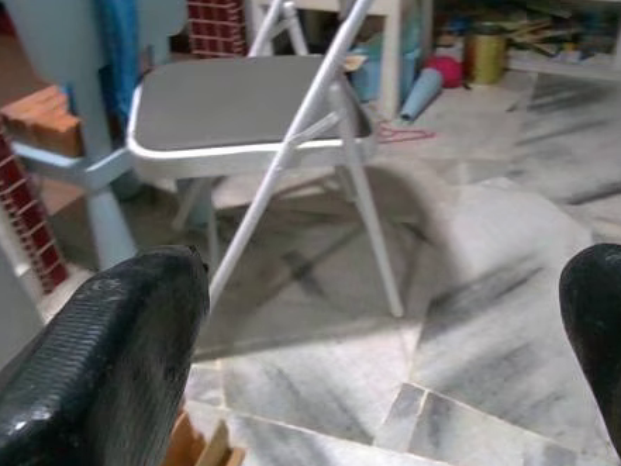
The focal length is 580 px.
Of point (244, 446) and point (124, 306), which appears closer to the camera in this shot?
point (124, 306)

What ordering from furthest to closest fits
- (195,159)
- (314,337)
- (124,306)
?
(314,337) → (195,159) → (124,306)

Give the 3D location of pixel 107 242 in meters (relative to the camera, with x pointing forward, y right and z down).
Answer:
(1.158, -0.400, 0.020)

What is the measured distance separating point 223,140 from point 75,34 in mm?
309

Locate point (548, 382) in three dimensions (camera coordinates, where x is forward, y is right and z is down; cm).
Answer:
(98.0, 42.2, 26.5)

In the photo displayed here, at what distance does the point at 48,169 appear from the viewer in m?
1.116

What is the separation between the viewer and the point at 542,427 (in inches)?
35.95

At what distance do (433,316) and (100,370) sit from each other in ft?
3.617

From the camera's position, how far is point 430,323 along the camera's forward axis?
1.106 meters

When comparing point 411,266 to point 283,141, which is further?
point 411,266

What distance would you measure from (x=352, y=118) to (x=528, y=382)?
0.554 meters

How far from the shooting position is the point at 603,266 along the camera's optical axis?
88mm

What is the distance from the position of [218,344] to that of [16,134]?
0.562 m

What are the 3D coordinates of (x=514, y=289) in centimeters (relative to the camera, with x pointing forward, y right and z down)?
(116.5, 42.6, 11.8)

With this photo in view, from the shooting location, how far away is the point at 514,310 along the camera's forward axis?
1118 mm

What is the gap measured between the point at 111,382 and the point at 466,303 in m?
1.136

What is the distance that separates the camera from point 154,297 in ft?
0.255

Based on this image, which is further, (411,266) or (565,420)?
(411,266)

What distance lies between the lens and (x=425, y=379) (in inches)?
39.51

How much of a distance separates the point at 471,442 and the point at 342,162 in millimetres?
496

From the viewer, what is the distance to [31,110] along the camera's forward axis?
1.136 m

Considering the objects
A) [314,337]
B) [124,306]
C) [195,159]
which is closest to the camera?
[124,306]

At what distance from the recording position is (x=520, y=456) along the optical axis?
0.875 meters
